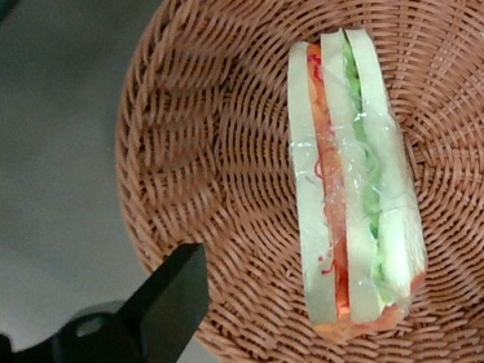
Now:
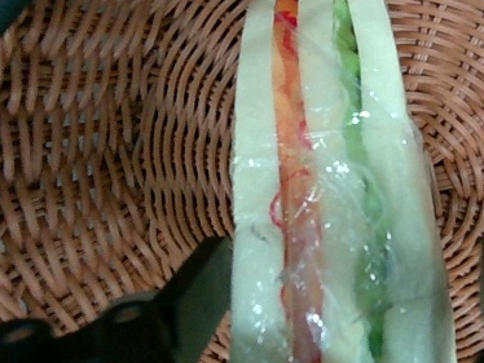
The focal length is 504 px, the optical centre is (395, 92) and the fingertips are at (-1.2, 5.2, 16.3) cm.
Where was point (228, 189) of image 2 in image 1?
[278, 168]
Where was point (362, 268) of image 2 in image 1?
[365, 194]
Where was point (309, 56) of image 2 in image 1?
[330, 82]
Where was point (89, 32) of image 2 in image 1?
[191, 72]
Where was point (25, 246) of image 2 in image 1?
[157, 208]
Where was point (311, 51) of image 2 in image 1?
[331, 78]
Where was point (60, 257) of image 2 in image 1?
[176, 216]
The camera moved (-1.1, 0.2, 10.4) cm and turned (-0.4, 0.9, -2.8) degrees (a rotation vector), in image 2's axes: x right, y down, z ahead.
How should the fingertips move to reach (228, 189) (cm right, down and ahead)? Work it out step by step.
Same point in image 1: (278, 168)
Lens distortion: small
Without the rotation = (278, 168) rotated by (0.4, -0.9, 2.8) degrees = (266, 159)
Shift in x = 266 - 228 = 38 px
Pixels from centre = 266 - 395 = -129 px
Depth = (focal length * move right - pixels from centre * move ahead) / shift = (504 * (-1.1) - (-129) * 10.4) / 38 = (-554.4 - (-1341.6)) / 38 = 787.2 / 38 = 20.7 cm
Right of the camera = (x - centre x) * depth / focal length = (228 - 395) * 20.7 / 504 = -6.9 cm
Down from the camera = (y - centre y) * depth / focal length = (189 - 92) * 20.7 / 504 = 4.0 cm
Offset = (right, down, depth) - fingertips = (-6.9, 4.0, 20.7) - (-1.2, 5.2, 16.3) = (-5.7, -1.2, 4.4) cm
If I closed now, would that point be between the fingertips? no
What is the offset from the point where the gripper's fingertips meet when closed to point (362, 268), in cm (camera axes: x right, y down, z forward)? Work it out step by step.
Same point in image 1: (365, 194)
Lens distortion: small
Without the rotation = (365, 194) rotated by (0.4, -0.9, 2.8) degrees = (352, 189)
Shift in y = 189 - 268 = -79 px
Pixels from centre = 189 - 92 = 97 px
Depth = (focal length * move down - pixels from centre * move ahead) / shift = (504 * 0.2 - 97 * 10.4) / (-79) = (100.8 - 1008.8) / (-79) = -908 / (-79) = 11.5 cm
Right of the camera = (x - centre x) * depth / focal length = (362 - 395) * 11.5 / 504 = -0.8 cm
Down from the camera = (y - centre y) * depth / focal length = (268 - 92) * 11.5 / 504 = 4.0 cm
Offset = (right, down, depth) - fingertips = (-0.8, 4.0, 11.5) - (-1.2, 5.2, 16.3) = (0.4, -1.2, -4.8) cm
If I closed now, would that point be between the fingertips? no
